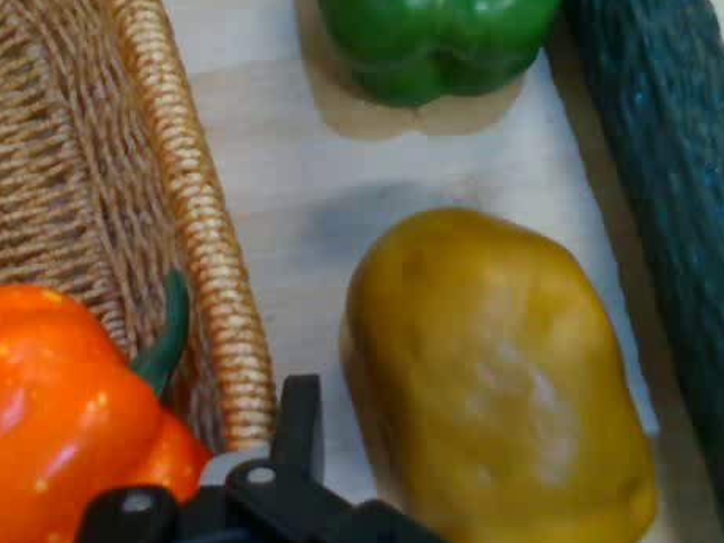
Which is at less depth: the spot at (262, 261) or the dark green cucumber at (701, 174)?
dark green cucumber at (701, 174)
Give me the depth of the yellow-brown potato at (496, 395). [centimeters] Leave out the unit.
20.2
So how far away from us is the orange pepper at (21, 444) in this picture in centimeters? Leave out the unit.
17.9
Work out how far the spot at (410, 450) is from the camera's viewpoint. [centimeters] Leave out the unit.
21.2
